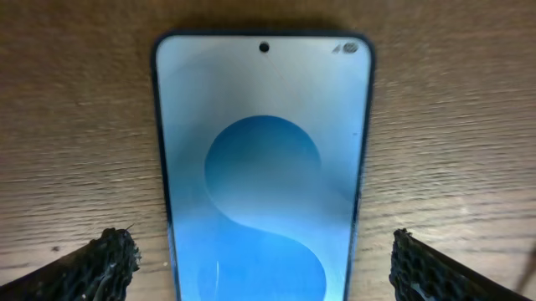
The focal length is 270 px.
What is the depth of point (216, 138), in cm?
10.2
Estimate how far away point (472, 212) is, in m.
0.122
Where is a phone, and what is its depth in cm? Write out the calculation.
Pixel: (263, 92)
Opposite edges: (162, 165), (361, 165)
Span in the image = 361 - 162 = 199 px
True span ≈ 7.8 cm
Distance from the camera = focal length * true span / span in the image = 270 * 7.8 / 199 = 10.6 cm
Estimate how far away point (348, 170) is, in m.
0.107
